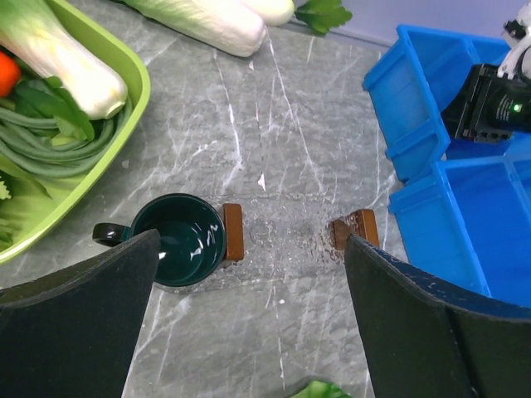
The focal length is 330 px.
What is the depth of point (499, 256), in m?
0.503
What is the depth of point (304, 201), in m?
0.468
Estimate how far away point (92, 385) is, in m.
0.093
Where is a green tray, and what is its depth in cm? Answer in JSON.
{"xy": [31, 213], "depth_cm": 33.8}
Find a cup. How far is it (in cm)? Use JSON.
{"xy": [200, 238], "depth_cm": 37.9}
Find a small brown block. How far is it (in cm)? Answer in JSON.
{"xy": [233, 215], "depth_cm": 33.5}
